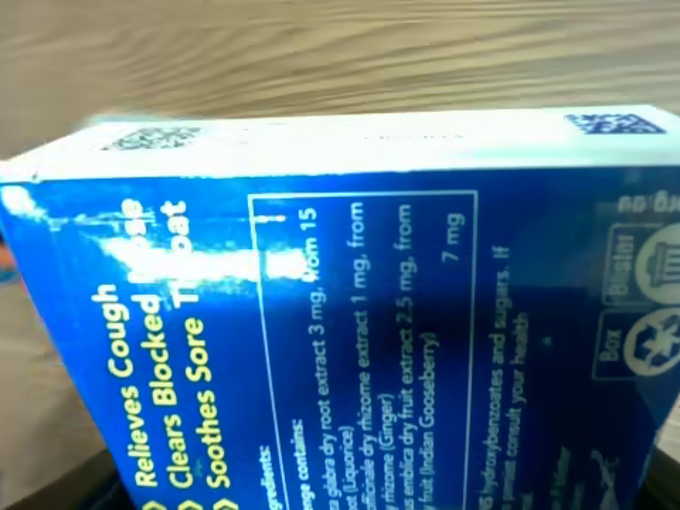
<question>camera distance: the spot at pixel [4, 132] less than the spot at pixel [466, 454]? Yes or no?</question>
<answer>No</answer>
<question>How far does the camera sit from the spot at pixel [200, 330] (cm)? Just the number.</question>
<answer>5.5</answer>
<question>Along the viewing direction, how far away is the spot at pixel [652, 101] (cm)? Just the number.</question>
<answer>25.2</answer>
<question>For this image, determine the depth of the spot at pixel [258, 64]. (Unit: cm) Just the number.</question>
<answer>36.0</answer>
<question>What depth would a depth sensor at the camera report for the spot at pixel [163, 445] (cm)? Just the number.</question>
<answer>6.3</answer>
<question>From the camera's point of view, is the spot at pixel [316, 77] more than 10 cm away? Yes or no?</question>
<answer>Yes</answer>
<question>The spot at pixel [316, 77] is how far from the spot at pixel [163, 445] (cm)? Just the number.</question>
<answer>31.8</answer>
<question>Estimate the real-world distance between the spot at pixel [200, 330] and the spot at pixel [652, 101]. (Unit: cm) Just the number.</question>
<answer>29.7</answer>
